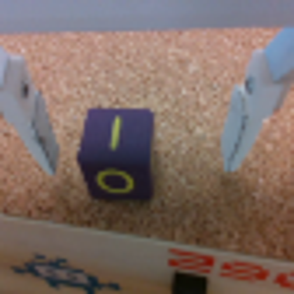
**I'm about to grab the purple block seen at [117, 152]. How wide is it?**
3.4 cm.

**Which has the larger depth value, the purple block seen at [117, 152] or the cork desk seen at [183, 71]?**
The cork desk.

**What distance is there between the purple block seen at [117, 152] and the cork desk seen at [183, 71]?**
11.0 cm.

